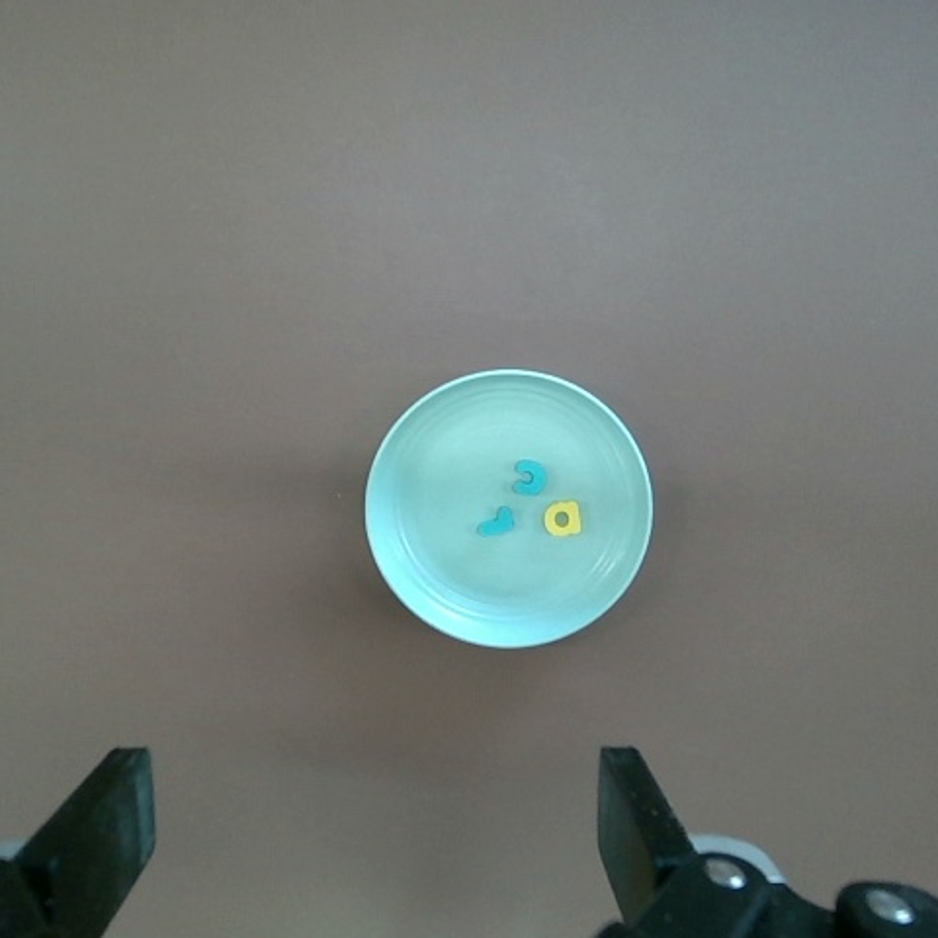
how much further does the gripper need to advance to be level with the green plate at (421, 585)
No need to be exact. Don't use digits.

Thirty-eight centimetres

